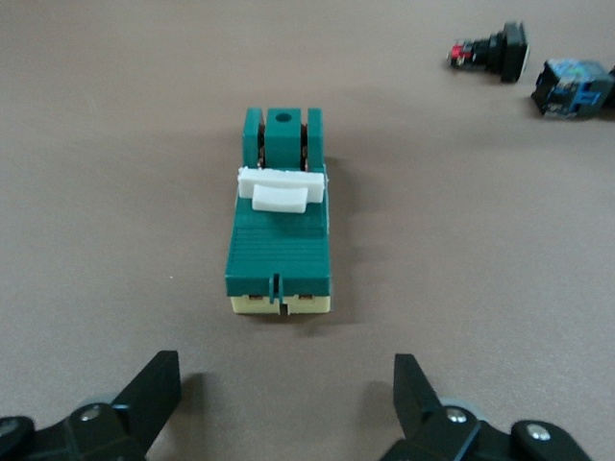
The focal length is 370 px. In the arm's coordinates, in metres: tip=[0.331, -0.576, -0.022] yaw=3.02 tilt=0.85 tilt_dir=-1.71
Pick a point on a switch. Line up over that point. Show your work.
Switch: at (281, 230)
Going straight down, the gripper lands at: (287, 375)
Error right in the picture ≈ -0.003 m
Error up in the picture ≈ 0.047 m
Picture right, in the arm's axes = (cos(yaw), sin(yaw)) = (cos(3.02), sin(3.02)) = (-0.993, 0.121)
Picture up, in the arm's axes = (-sin(yaw), cos(yaw)) = (-0.121, -0.993)
Move = error right · picture right + error up · picture up = -0.003 · (-0.993, 0.121) + 0.047 · (-0.121, -0.993) = (-0.003, -0.047) m
Goal = tip + move = (0.331, -0.576) + (-0.003, -0.047) = (0.328, -0.623) m
Distance to move = √((-0.003)² + (-0.047)²) = 0.047 m
Lined up before the move (within 0.02 m)? 0.047 ≥ 0.02, so no
